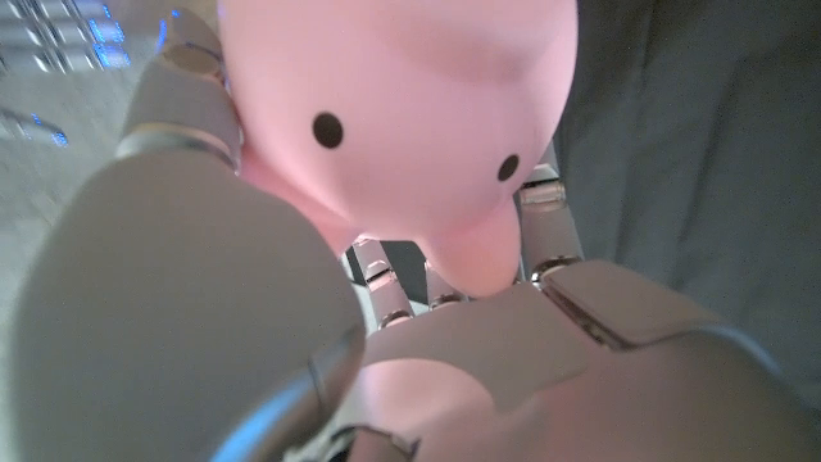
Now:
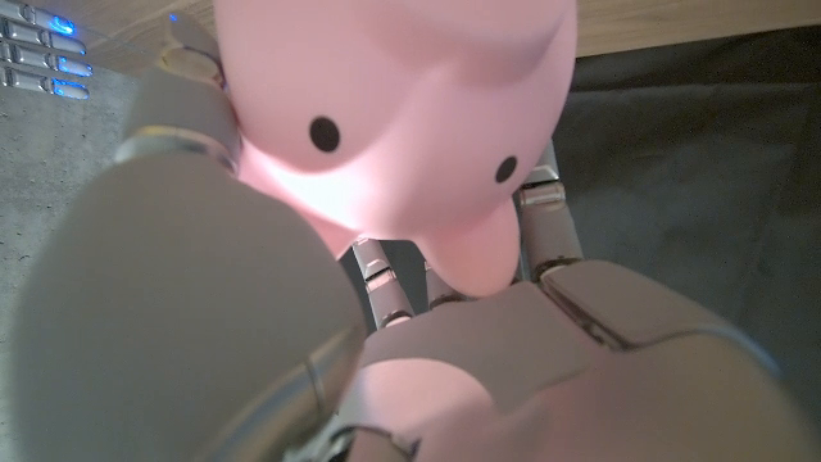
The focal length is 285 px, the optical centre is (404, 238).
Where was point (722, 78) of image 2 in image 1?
out of view
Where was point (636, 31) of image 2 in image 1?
out of view
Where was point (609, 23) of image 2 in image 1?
out of view
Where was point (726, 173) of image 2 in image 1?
out of view
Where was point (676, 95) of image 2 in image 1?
out of view
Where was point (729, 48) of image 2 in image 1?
out of view
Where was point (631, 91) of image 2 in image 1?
out of view
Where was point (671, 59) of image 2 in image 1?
out of view
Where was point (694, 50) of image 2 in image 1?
out of view
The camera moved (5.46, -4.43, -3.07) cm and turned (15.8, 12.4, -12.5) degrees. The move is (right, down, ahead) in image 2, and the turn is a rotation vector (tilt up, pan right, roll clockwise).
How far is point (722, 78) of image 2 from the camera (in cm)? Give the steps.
In image 1: out of view, so can't triangulate
Depth by eye ≈ 39.5 cm
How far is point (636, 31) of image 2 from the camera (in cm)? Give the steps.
In image 1: out of view, so can't triangulate
Depth by eye ≈ 39.1 cm
